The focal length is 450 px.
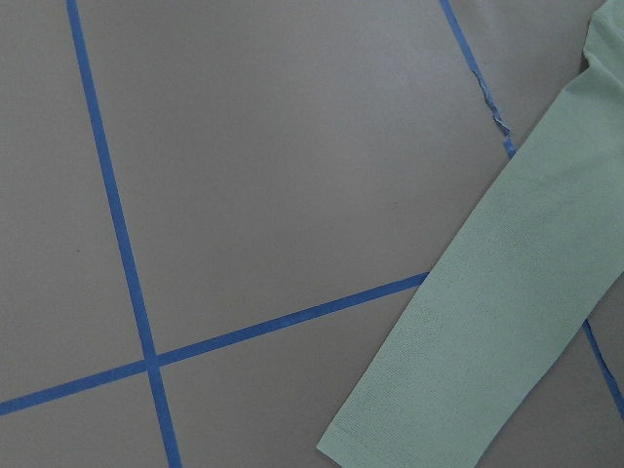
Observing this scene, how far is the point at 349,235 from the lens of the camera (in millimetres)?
438

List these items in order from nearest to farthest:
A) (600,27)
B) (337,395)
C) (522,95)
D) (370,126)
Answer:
(337,395)
(370,126)
(522,95)
(600,27)

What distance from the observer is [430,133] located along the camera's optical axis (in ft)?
1.564

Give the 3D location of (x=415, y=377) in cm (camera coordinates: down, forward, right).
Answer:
(12.8, 41.0, 9.3)

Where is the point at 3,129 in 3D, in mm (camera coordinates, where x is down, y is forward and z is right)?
(-101, 423, -290)

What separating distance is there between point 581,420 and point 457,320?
14.5 centimetres

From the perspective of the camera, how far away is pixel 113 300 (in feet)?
1.301

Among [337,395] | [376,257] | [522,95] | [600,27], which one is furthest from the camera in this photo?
[600,27]

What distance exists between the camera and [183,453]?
14.68 inches

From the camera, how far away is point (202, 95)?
0.456 meters

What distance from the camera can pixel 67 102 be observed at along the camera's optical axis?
0.437 meters

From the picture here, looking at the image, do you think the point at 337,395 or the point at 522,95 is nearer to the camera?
the point at 337,395

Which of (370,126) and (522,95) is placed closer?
(370,126)

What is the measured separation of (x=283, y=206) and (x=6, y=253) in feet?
0.812

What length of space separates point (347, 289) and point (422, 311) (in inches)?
2.91

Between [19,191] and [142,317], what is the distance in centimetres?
16.3

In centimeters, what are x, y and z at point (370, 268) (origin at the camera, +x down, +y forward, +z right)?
(3.0, 43.2, 5.6)

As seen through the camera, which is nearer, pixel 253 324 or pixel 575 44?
pixel 253 324

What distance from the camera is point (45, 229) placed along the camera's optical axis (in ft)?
1.328

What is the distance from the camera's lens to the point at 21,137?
42.3cm

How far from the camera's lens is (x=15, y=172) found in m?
0.414

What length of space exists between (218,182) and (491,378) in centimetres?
31.4

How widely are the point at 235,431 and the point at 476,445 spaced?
0.212 metres
